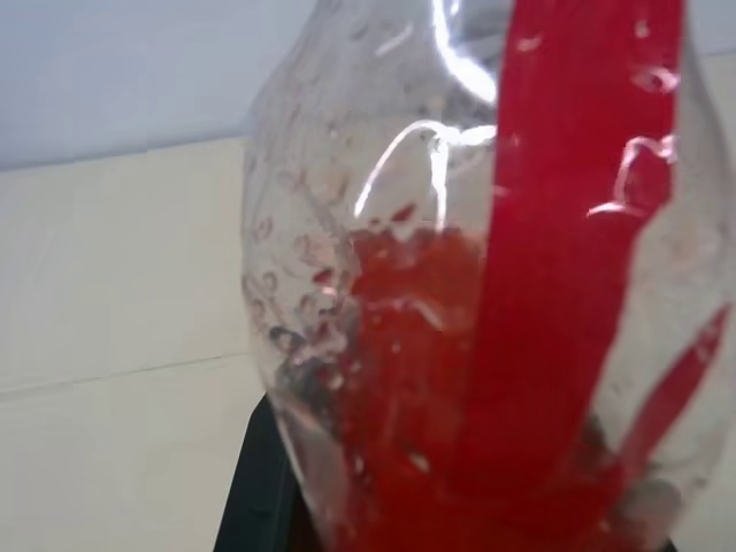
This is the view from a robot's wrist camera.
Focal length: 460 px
Between point (681, 524) and point (30, 395), the nearer to the camera turns out to be point (681, 524).
The image puts point (87, 389) at a depth of 9 inches.
Measured from the camera, point (392, 278) is 6 inches away.
The actual distance between point (384, 285) and point (30, 395) is close to 7 inches.
Point (384, 285) is at a depth of 6 inches.
The distance of point (392, 278) from point (461, 426) is about 3 inches.
The z-distance from the camera to point (461, 426) is 3 inches.
